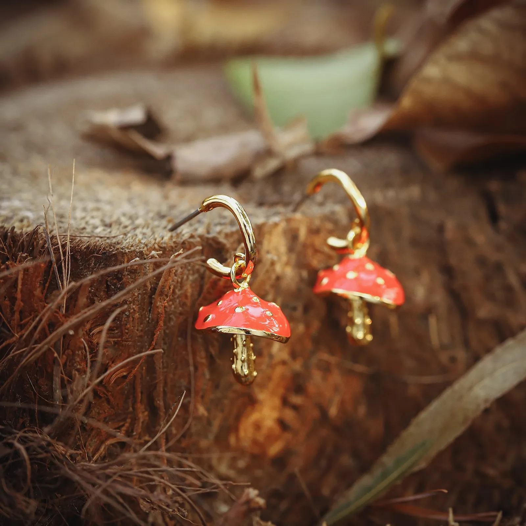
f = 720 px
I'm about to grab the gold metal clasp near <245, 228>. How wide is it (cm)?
About 1.2 cm

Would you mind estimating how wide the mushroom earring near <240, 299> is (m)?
About 0.011 m

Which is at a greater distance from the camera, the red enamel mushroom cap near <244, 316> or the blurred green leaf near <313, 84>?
The blurred green leaf

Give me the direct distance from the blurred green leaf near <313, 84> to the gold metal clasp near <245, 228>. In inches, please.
About 2.7 in

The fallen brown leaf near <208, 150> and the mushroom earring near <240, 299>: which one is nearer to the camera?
The mushroom earring

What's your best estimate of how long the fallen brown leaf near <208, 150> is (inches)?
About 1.7 in

